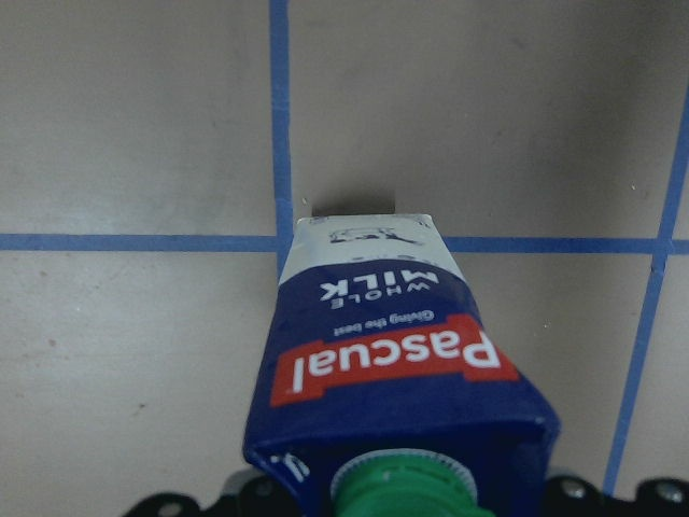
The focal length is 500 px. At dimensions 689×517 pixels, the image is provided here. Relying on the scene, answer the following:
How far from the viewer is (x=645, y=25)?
0.28m

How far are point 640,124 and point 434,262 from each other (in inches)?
7.07

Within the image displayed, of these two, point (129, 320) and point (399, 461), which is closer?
point (399, 461)

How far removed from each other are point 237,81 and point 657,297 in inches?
11.71

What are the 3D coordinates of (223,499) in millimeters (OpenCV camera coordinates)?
(-28, 53, 108)

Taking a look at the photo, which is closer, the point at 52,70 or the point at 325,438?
the point at 325,438

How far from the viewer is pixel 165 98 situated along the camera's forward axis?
270mm

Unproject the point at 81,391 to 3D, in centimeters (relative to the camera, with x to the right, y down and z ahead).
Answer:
(-17.4, 8.8, 32.0)

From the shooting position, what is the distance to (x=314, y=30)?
0.27 m

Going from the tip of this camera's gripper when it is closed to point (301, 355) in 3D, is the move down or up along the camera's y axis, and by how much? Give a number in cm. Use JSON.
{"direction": "up", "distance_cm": 3.0}

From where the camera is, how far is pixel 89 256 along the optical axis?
29.4cm

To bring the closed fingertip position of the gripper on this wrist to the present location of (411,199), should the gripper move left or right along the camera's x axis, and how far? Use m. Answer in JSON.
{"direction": "right", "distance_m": 0.025}

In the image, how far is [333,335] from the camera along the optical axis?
0.508 feet

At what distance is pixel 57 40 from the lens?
10.14 inches

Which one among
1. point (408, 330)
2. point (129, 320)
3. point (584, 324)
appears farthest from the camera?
point (584, 324)

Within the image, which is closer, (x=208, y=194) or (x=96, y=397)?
(x=208, y=194)

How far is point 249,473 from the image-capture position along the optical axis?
0.12m

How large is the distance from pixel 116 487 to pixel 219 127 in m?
0.26

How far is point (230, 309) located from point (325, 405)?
7.76 inches

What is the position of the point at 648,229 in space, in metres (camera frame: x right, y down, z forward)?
(0.188, -0.016, 0.313)

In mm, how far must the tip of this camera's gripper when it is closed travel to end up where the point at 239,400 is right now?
193

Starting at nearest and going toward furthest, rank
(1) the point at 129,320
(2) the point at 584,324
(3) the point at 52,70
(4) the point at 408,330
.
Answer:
(4) the point at 408,330
(3) the point at 52,70
(1) the point at 129,320
(2) the point at 584,324

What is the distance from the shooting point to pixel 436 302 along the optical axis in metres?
0.17

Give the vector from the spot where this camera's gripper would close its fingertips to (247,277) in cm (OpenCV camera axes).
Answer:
(-7.4, -4.6, 14.5)

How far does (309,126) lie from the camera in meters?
0.28

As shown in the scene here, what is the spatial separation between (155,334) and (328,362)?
20.7 centimetres

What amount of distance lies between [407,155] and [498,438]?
19.9 centimetres
